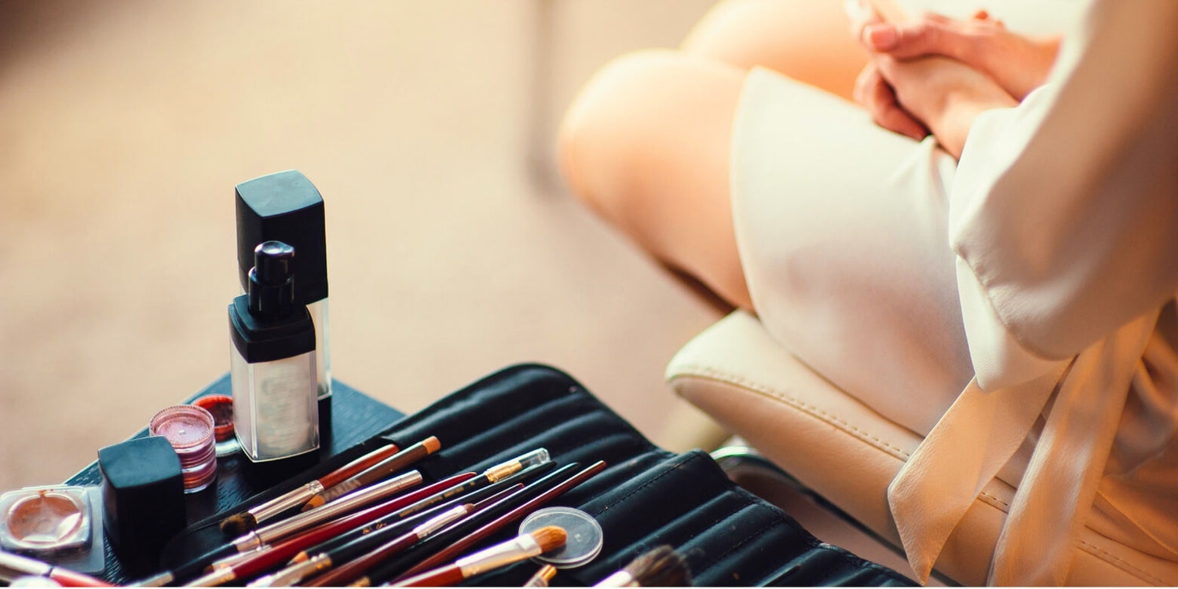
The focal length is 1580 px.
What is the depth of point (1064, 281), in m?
0.734
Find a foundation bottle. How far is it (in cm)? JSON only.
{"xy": [308, 238], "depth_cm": 76.8}
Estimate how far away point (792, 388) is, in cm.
86.1
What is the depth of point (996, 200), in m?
0.729
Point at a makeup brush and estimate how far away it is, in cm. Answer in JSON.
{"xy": [428, 506], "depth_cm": 74.7}
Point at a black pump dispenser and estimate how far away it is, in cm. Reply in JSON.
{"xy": [273, 362], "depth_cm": 74.6}
